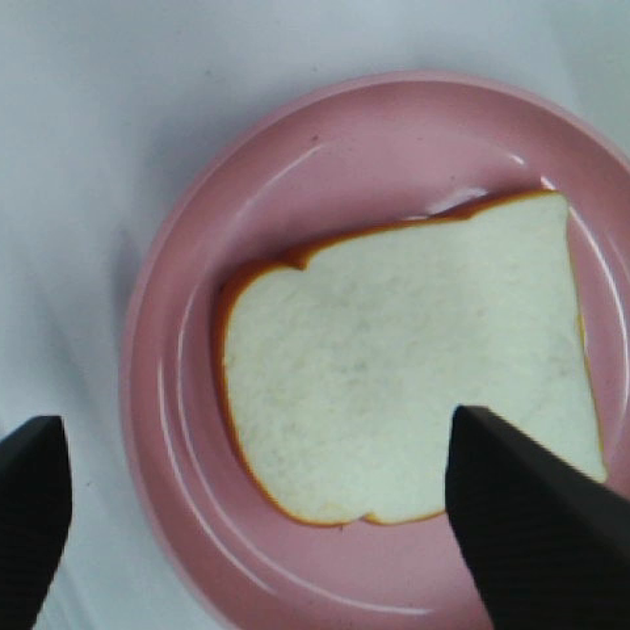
<question>How far apart are the fingertips and the bread slice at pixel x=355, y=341? Roughly is fine. Don't use digits.</question>
<answer>one hundred two millimetres</answer>
